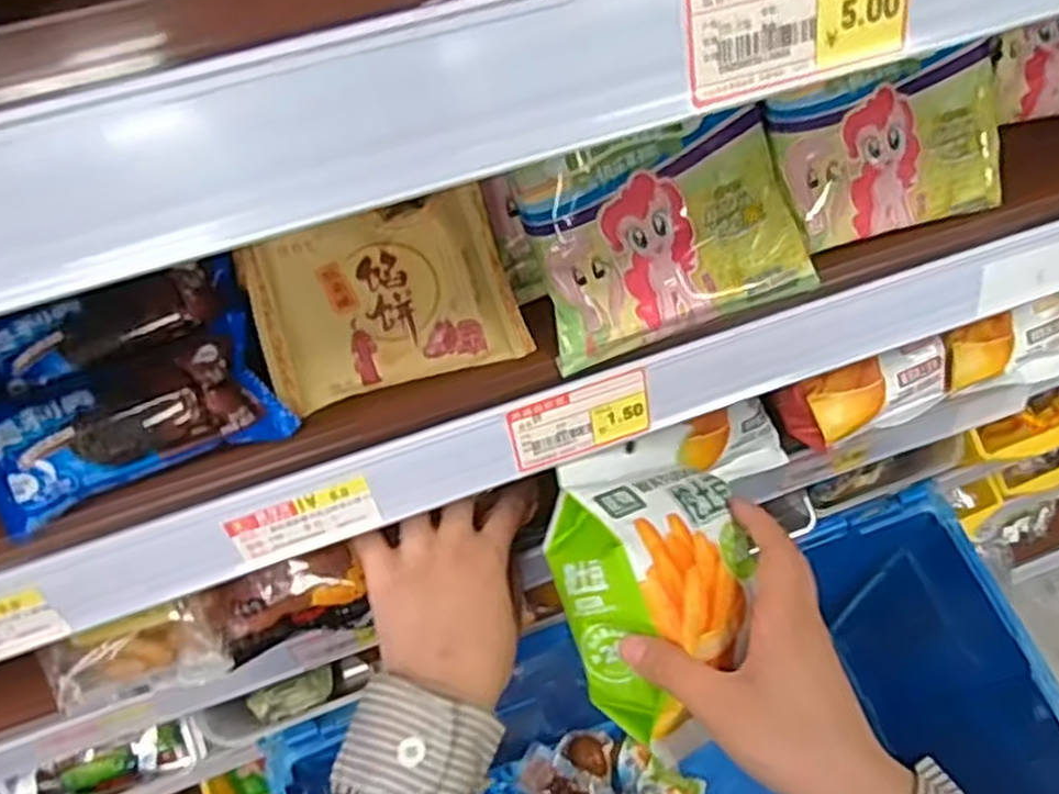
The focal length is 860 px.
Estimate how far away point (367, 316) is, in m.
0.373
